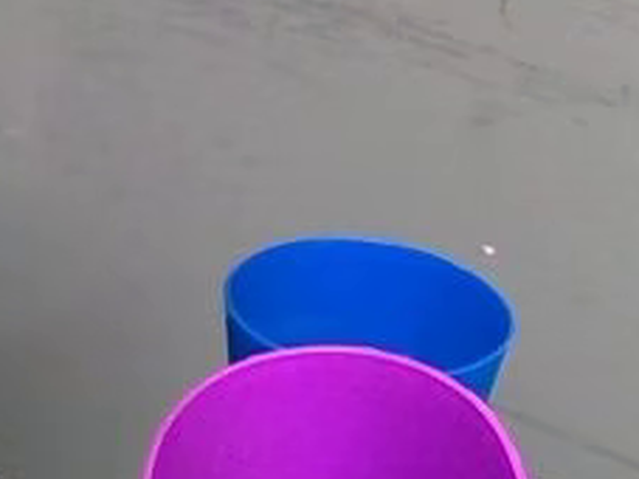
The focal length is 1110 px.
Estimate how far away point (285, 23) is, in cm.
62.8
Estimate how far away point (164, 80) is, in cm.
69.4
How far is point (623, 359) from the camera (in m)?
0.562
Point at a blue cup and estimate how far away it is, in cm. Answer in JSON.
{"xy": [378, 294], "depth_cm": 27.3}
